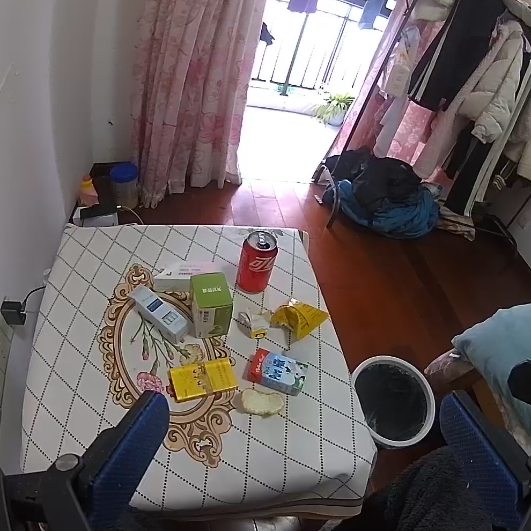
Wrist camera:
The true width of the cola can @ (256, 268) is 62 millimeters.
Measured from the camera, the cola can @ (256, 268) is 574 millimeters away.
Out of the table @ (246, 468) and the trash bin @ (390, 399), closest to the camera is the table.
